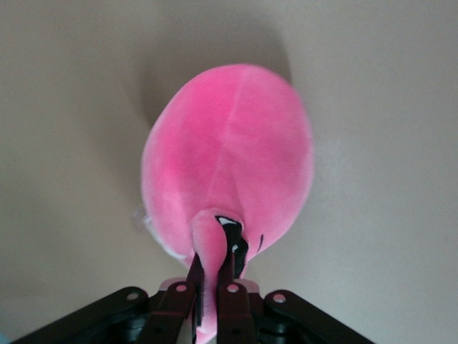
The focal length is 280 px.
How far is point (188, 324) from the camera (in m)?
0.101
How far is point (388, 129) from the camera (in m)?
0.278
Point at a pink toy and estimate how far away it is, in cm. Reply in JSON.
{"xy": [227, 154], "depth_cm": 17.6}
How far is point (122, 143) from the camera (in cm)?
32.7
